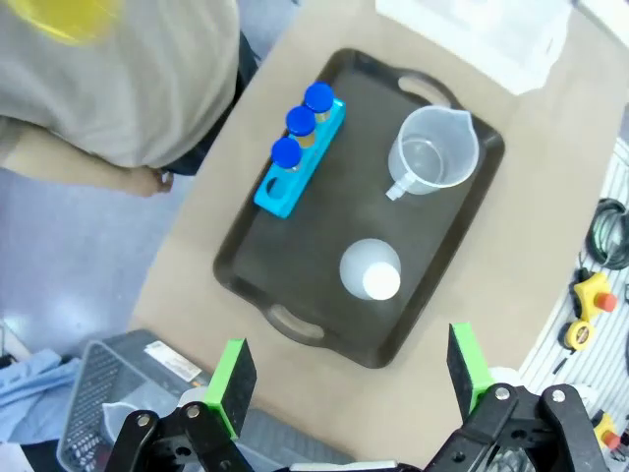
Estimate the distance from the camera to the dark tray at pixel <294, 324>. A rough figure will do. Answer: Around 20in
quick check: point <72, 63> or point <124, 337> closer to cam? Answer: Point <72, 63>
Tell me the distance from the camera to point <446, 293>. A rough figure will do. Answer: Around 20in
Tell me how far it is between point <72, 63> and the dark tray at pixel <294, 324>. A rough figure will do. Answer: Around 18in
Estimate how far from the lens point <34, 412> is. A rough figure will do. Answer: Around 39in
What's the camera depth reading for point <86, 219>? A rough figure will do. Answer: Around 59in
Please identify which of point <526, 382> and point <13, 191> is nearest the camera. Answer: Point <526, 382>
